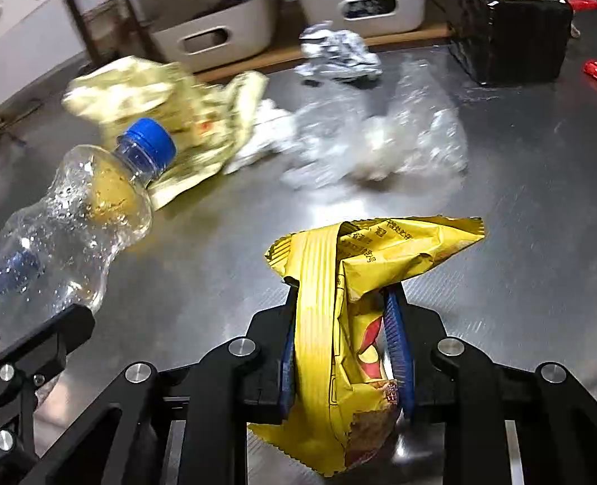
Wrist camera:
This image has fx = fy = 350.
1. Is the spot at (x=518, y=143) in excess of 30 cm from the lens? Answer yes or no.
No.
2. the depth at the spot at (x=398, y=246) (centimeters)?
Around 10.0 cm.
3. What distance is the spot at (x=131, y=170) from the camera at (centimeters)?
Around 15.0 cm.
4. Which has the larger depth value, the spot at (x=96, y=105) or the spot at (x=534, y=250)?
The spot at (x=96, y=105).
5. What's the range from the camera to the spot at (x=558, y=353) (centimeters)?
Around 12.5 cm.
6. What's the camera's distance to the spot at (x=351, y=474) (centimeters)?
Around 12.6 cm.
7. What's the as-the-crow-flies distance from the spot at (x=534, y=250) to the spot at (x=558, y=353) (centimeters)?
Around 6.0 cm.
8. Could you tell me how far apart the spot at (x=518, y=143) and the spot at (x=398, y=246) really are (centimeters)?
Around 17.2 cm.
